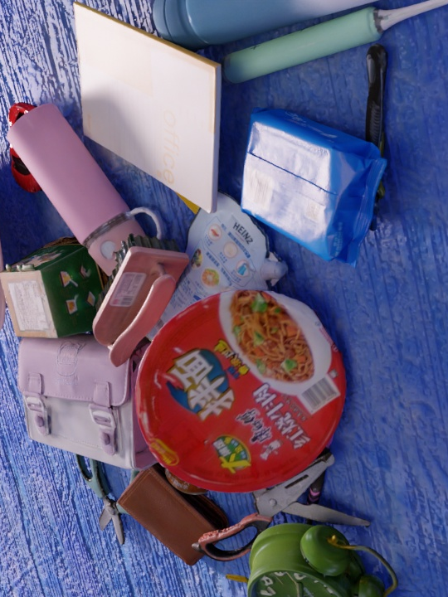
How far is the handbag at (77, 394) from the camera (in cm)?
90.2
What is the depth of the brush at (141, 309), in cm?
77.0
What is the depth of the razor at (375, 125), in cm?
60.5
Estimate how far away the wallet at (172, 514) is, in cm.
90.1
